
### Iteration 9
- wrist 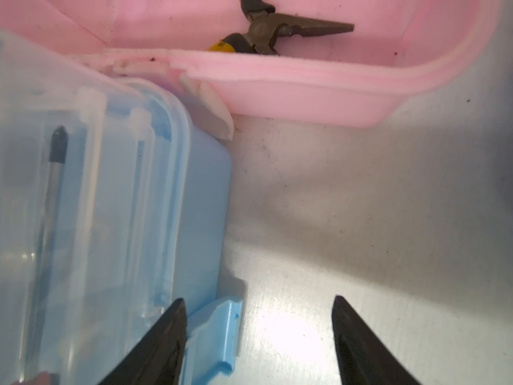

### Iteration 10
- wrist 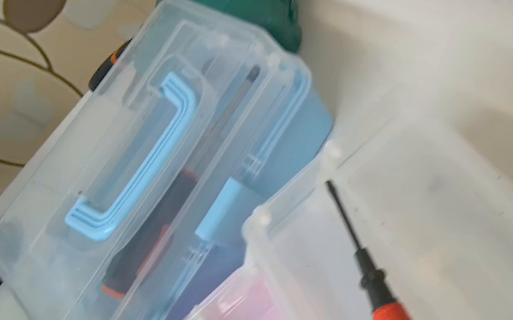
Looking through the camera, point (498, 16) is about 33.8 cm away.
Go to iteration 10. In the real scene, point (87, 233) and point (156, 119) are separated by 9.7 cm, point to point.
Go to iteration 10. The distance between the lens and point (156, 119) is 35.0 cm.
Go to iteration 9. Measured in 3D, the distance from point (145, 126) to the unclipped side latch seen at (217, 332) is 12.4 cm.
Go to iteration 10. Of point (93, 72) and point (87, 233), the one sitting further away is point (93, 72).
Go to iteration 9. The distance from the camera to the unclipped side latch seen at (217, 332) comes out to 14.1 cm.
